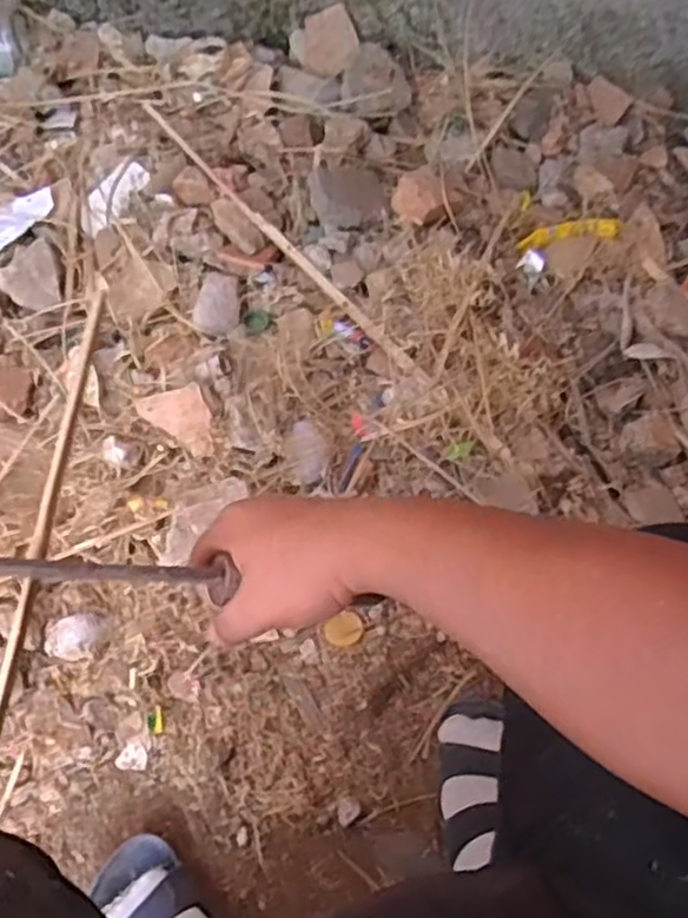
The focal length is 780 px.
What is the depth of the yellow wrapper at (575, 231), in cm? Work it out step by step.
Edge pixels: (517, 242), (620, 229)
Real span ≈ 13.0 cm
Span in the image = √((620 - 517)² + (242 - 229)²) = 104 px
Depth = focal length × real span / span in the image = 780 × 13.0 / 104 = 97.5 cm
